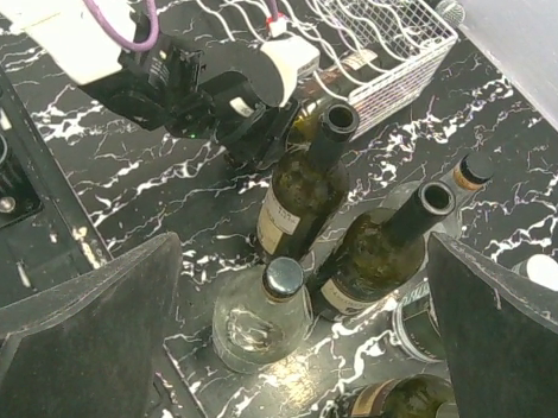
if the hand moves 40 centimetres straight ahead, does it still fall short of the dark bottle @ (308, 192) no
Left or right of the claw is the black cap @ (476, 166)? right
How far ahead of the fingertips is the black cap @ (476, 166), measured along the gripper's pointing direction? 18.8 centimetres
